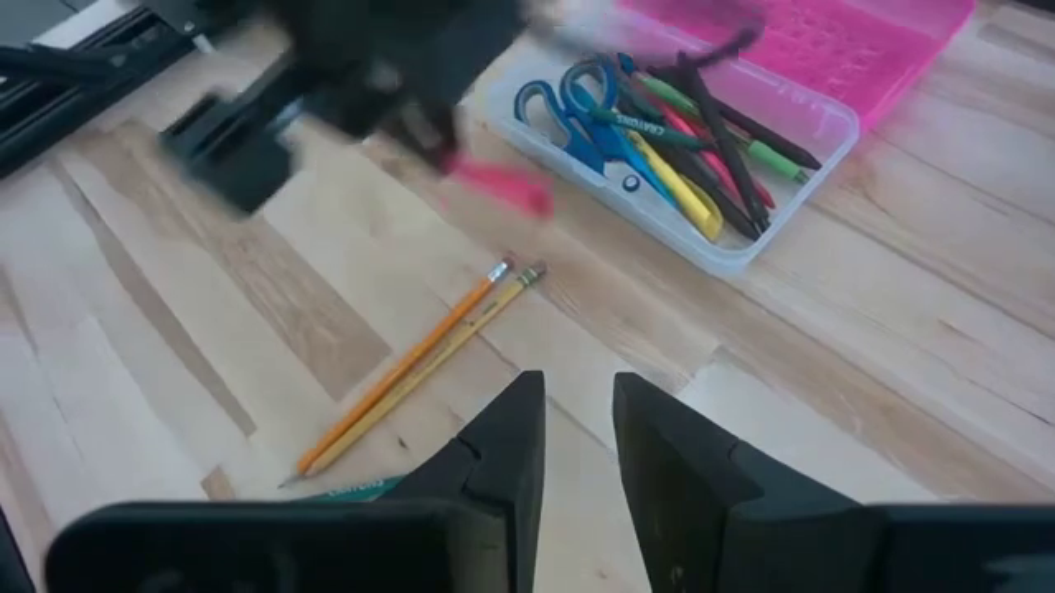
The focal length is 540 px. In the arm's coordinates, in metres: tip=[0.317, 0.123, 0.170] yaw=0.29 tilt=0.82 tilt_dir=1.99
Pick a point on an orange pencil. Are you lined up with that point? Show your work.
Orange pencil: pixel (500, 270)
Where the gripper would land, going straight down: (598, 491)
Error right in the image ≈ -0.056 m
Error up in the image ≈ 0.139 m
Image right, in the arm's axes = (cos(yaw), sin(yaw)) = (cos(0.29), sin(0.29)) = (0.958, 0.286)
Image up, in the arm's axes = (-sin(yaw), cos(yaw)) = (-0.286, 0.958)
Move = error right · image right + error up · image up = -0.056 · (0.958, 0.286) + 0.139 · (-0.286, 0.958) = (-0.093, 0.117) m
New position = tip + move = (0.317, 0.123) + (-0.093, 0.117) = (0.224, 0.240) m
Length of the move = √((-0.093)² + 0.117²) = 0.149 m
Lined up (within 0.02 m)? 0.149 ≥ 0.02, so no
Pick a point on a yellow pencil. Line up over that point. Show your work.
Yellow pencil: pixel (536, 270)
Where the gripper would land, going straight down: (598, 491)
Error right in the image ≈ -0.032 m
Error up in the image ≈ 0.137 m
Image right, in the arm's axes = (cos(yaw), sin(yaw)) = (cos(0.29), sin(0.29)) = (0.958, 0.286)
Image up, in the arm's axes = (-sin(yaw), cos(yaw)) = (-0.286, 0.958)
Move = error right · image right + error up · image up = -0.032 · (0.958, 0.286) + 0.137 · (-0.286, 0.958) = (-0.070, 0.122) m
New position = tip + move = (0.317, 0.123) + (-0.070, 0.122) = (0.247, 0.245) m
Length of the move = √((-0.070)² + 0.122²) = 0.141 m
Lined up to begin with (within 0.02 m)? 0.141 ≥ 0.02, so no
